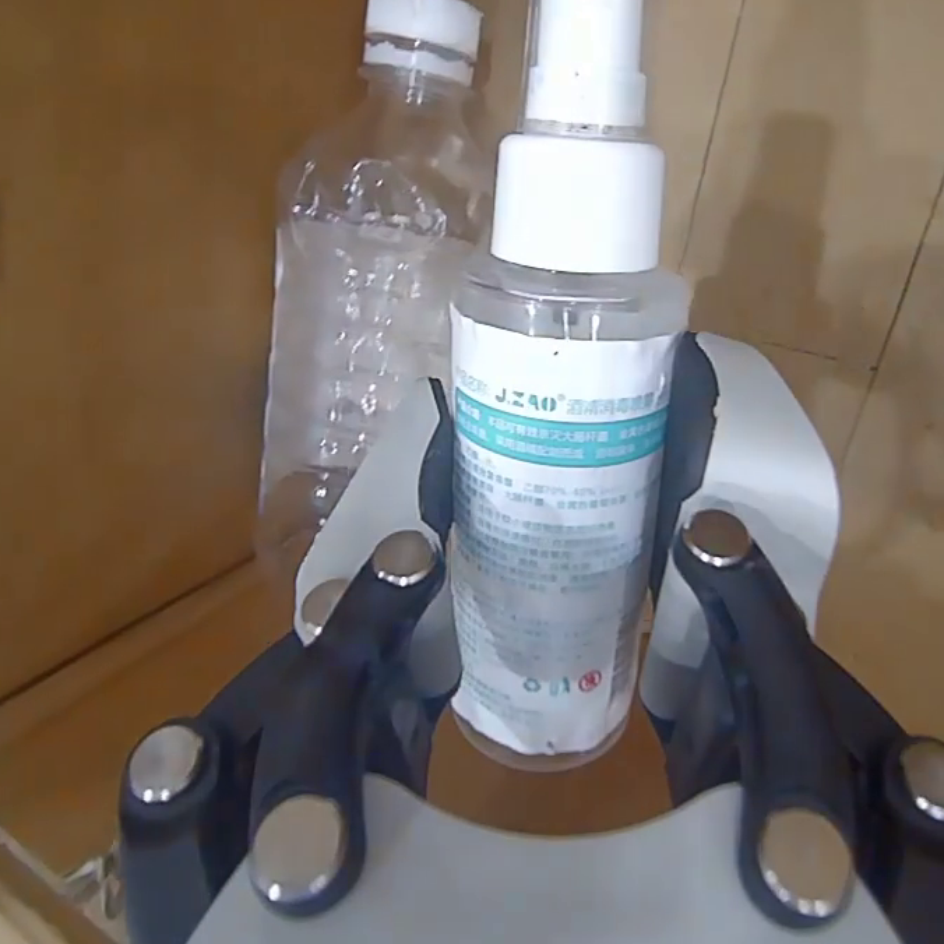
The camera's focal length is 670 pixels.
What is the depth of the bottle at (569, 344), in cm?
10.9
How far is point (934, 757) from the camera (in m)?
0.067
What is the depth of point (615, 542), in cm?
11.3
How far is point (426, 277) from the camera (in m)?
0.181
